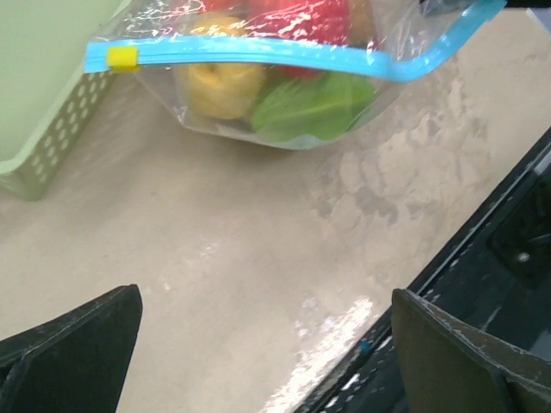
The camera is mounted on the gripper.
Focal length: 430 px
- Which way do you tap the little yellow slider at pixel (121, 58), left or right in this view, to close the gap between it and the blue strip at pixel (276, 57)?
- right
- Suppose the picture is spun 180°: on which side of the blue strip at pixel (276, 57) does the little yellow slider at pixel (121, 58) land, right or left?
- right
